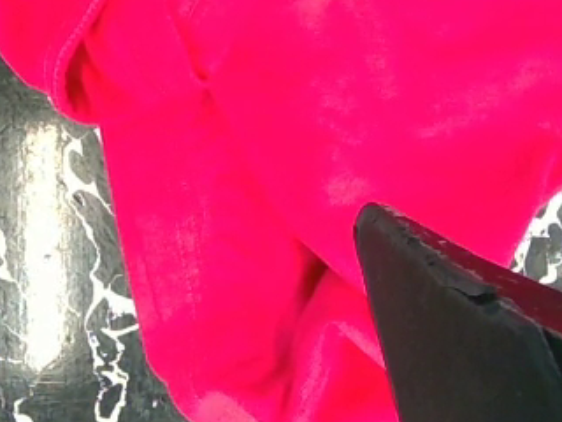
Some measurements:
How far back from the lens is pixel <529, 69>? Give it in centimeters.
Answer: Approximately 25.5 cm.
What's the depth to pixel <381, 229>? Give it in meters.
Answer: Close to 0.144 m.
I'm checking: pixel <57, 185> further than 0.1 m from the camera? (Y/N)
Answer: Y
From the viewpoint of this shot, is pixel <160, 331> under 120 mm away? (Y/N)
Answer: N
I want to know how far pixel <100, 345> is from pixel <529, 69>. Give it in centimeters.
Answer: 18.9 cm
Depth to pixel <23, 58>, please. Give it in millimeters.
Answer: The depth is 230 mm.
